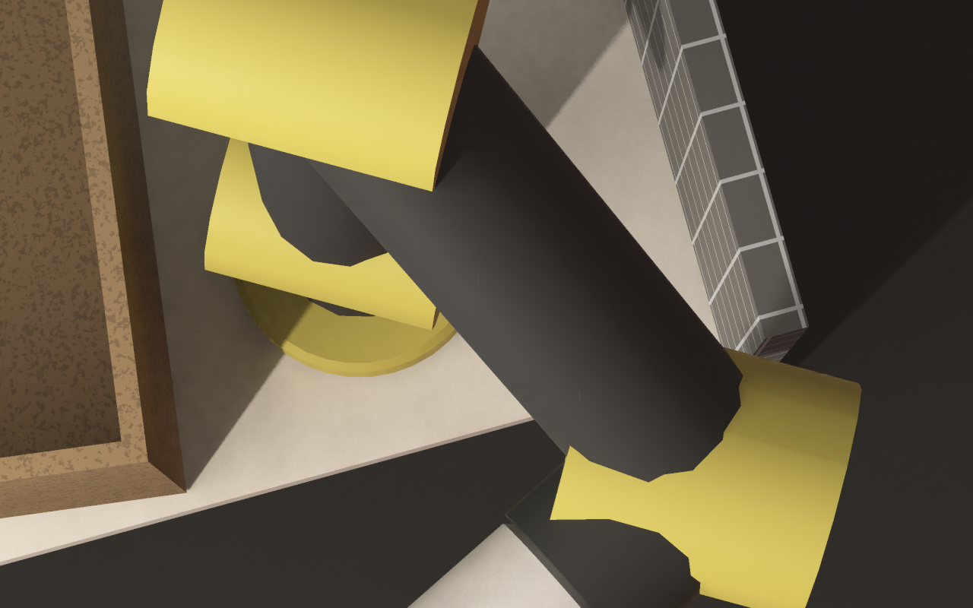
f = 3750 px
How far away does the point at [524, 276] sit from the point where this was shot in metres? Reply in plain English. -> The camera is 1.36 m from the point at [524, 276].
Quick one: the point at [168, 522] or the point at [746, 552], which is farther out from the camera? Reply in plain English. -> The point at [168, 522] is farther.
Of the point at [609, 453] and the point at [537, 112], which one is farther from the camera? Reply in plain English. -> The more distant is the point at [537, 112].
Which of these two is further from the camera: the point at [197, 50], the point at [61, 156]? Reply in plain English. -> The point at [61, 156], it's more distant.
